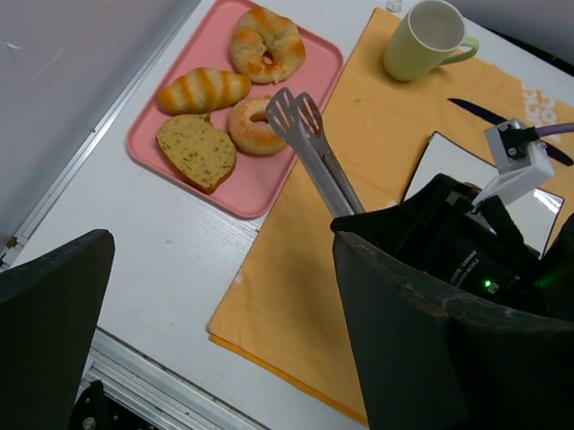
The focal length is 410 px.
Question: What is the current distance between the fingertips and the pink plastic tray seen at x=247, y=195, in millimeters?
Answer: 410mm.

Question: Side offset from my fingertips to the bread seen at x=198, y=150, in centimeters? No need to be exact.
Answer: Left: 5cm.

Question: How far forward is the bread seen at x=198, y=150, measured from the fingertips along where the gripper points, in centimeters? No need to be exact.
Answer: 31cm.

